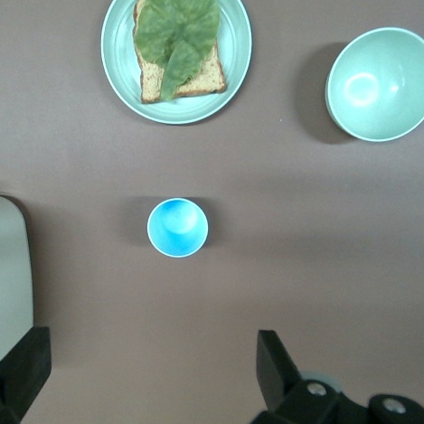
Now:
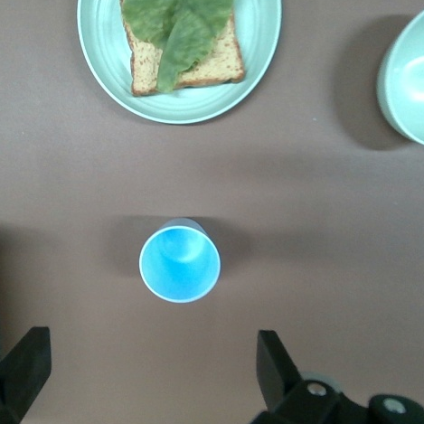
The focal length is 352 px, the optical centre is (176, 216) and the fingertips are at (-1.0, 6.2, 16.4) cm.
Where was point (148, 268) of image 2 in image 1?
[154, 233]
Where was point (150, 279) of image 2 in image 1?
[156, 240]
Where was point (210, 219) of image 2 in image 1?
[201, 198]
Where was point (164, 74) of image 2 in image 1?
[165, 87]
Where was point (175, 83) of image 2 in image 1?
[174, 93]
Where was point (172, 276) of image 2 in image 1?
[172, 239]
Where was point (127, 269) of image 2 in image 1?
[137, 239]
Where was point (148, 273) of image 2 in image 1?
[154, 235]
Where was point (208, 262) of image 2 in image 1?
[199, 228]
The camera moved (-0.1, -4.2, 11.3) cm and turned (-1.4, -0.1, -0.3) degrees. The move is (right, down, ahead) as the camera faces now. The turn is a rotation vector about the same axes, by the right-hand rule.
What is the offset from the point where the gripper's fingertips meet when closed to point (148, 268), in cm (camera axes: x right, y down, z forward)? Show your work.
Same point in image 1: (154, 233)
Lens distortion: small
With the camera's turn undone = (154, 233) rotated by (1.4, 0.1, 0.3) degrees = (155, 224)
Parallax in y = 224 - 268 = -44 px
Pixels from centre = 224 - 216 = 8 px
Depth = (focal length × move down - pixels from centre × move ahead) / parallax = (352 × (-4.2) - 8 × 11.3) / (-44) = (-1478.4 - 90.4) / (-44) = -1568.8 / (-44) = 35.7 cm
Right of the camera = (x - centre x) × depth / focal length = (148 - 176) × 35.7 / 352 = -2.8 cm
Down from the camera = (y - centre y) × depth / focal length = (268 - 216) × 35.7 / 352 = 5.3 cm
From the fingertips = (right, down, depth) - fingertips = (-2.8, 5.3, 35.7) - (-1.0, 6.2, 16.4) = (-1.8, -0.9, 19.3) cm
Is that point where the fingertips would close? no
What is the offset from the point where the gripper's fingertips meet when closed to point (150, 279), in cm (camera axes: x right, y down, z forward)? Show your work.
Same point in image 1: (156, 240)
Lens distortion: small
With the camera's turn undone = (156, 240) rotated by (1.4, 0.1, 0.3) degrees = (157, 231)
Parallax in y = 231 - 279 = -48 px
Pixels from centre = 231 - 216 = 15 px
Depth = (focal length × move down - pixels from centre × move ahead) / parallax = (352 × (-4.2) - 15 × 11.3) / (-48) = (-1478.4 - 169.5) / (-48) = -1647.9 / (-48) = 34.3 cm
Right of the camera = (x - centre x) × depth / focal length = (150 - 176) × 34.3 / 352 = -2.5 cm
Down from the camera = (y - centre y) × depth / focal length = (279 - 216) × 34.3 / 352 = 6.1 cm
From the fingertips = (right, down, depth) - fingertips = (-2.5, 6.1, 34.3) - (-1.0, 6.2, 16.4) = (-1.5, -0.1, 17.9) cm
Is that point where the fingertips would close? no
